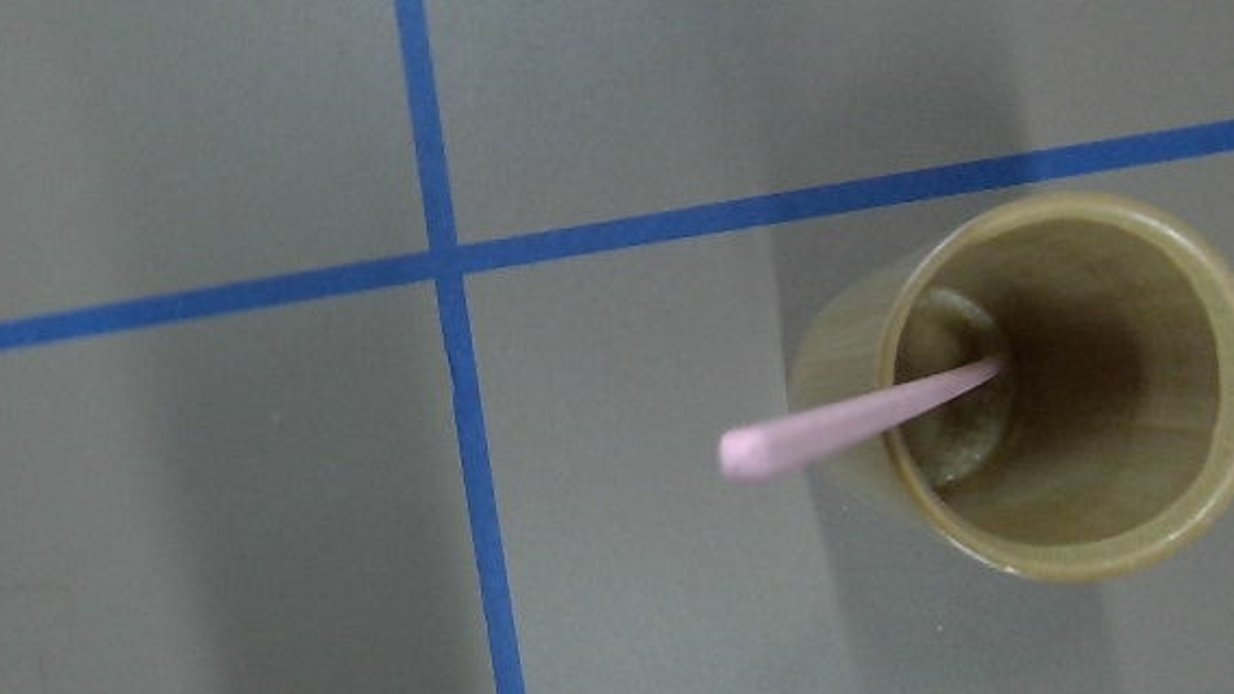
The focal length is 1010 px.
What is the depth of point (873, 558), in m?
0.34
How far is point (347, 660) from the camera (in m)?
0.35
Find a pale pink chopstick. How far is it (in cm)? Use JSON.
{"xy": [767, 451], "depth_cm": 13.7}
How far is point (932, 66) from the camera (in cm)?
33.4
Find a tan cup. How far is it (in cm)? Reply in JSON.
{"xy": [1095, 457], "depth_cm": 26.4}
